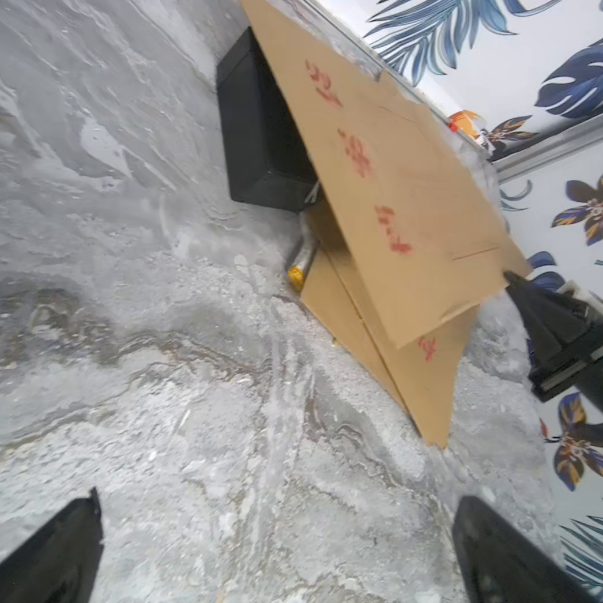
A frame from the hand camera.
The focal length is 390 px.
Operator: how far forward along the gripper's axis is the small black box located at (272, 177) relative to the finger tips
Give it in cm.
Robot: 20.5
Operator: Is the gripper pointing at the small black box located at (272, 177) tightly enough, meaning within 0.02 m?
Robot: no
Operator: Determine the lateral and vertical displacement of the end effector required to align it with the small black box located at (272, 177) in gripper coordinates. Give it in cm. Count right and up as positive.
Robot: [-0.3, 4.0]
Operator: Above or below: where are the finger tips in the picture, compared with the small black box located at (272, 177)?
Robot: below
